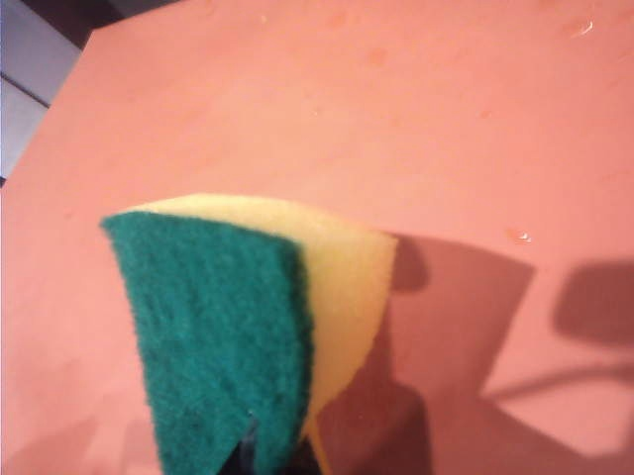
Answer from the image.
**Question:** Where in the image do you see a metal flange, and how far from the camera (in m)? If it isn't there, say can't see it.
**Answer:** can't see it

**Question:** Where in the image do you see the table, and how far from the camera (in m)? If it isn't there, say can't see it.
**Answer:** (446, 118), 0.207 metres

**Question:** Estimate the real-world distance between the point at (181, 101) and the point at (500, 330). [m]
**Answer:** About 0.275 metres

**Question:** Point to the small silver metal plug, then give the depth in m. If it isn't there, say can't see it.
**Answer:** can't see it

